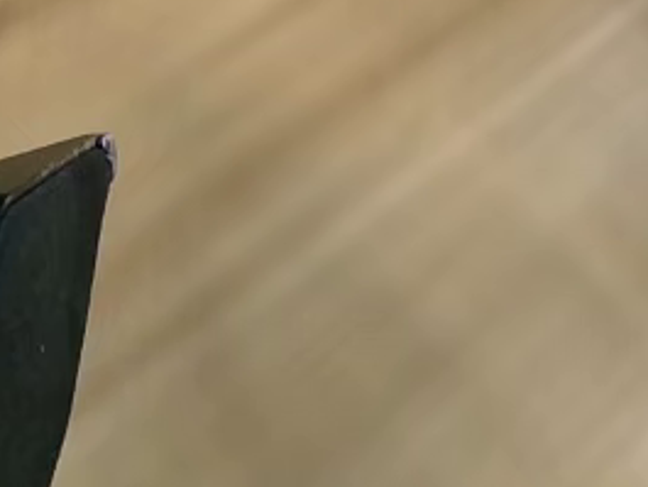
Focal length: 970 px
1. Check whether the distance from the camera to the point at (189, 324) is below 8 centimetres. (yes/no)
no
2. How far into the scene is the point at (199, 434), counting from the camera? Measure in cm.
18.5
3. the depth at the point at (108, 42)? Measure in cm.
21.7
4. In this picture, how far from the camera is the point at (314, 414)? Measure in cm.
18.9
